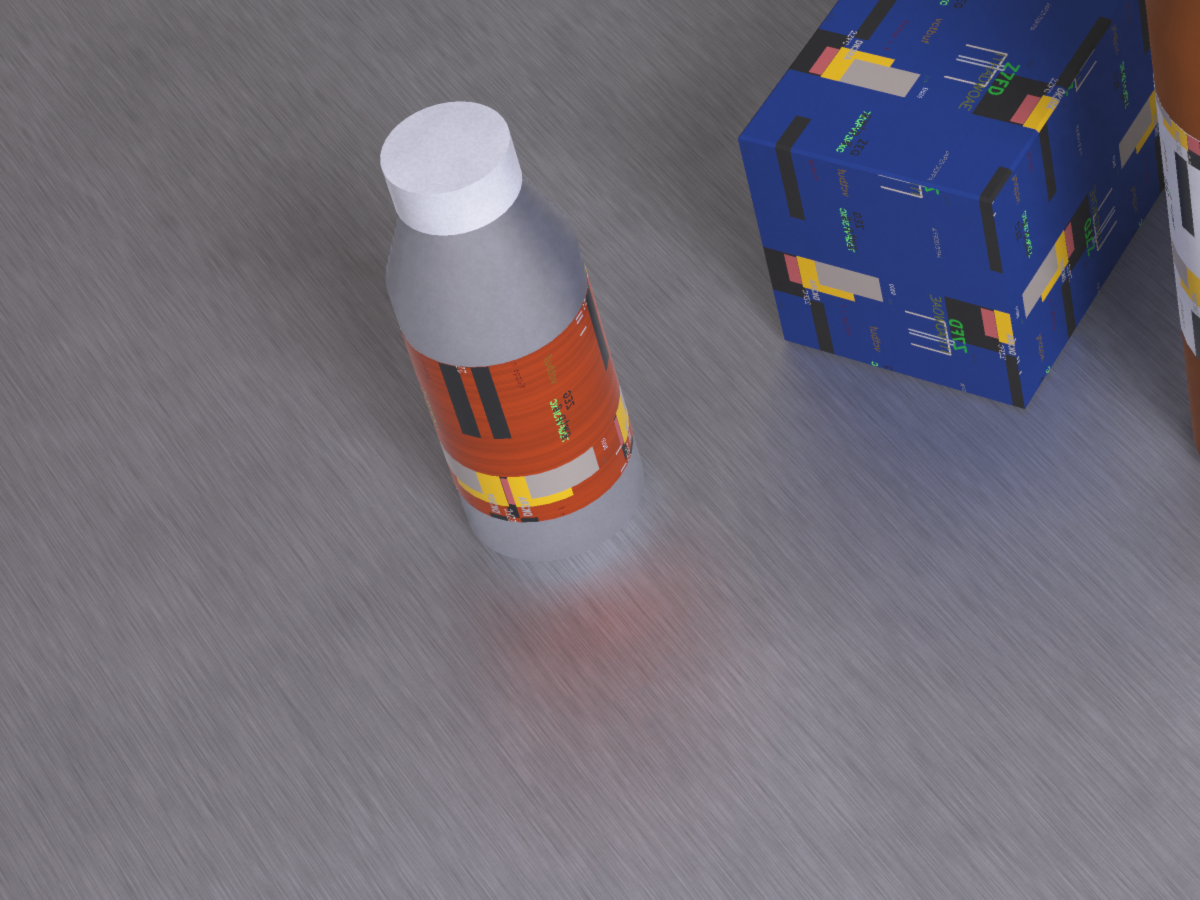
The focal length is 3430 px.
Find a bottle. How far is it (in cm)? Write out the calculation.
Location: (506, 339)
Edges: (412, 361), (594, 300)
Size in the image = sqrt((594 - 412)^2 + (361 - 300)^2) = 192 px
Real size: about 4.5 cm
Depth = focal length * real size / size in the image = 3430 * 4.5 / 192 = 80.4 cm
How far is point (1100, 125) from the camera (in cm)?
83.6
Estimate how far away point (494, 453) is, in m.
0.815
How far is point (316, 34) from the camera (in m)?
0.996
